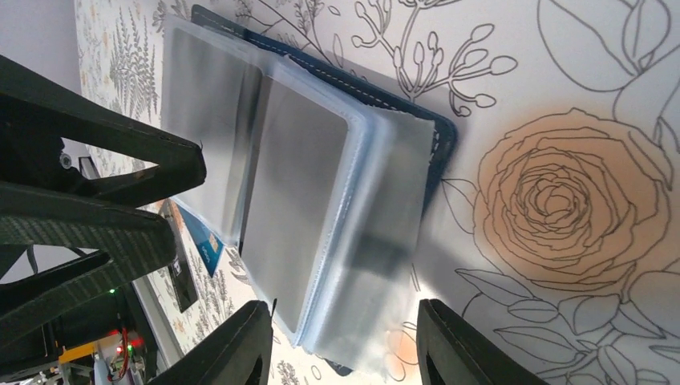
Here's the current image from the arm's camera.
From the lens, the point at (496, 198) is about 8 cm away.
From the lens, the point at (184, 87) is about 16 cm away.
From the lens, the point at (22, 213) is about 8 cm away.
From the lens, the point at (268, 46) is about 14 cm away.
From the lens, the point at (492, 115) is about 8 cm away.
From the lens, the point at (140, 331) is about 36 cm away.
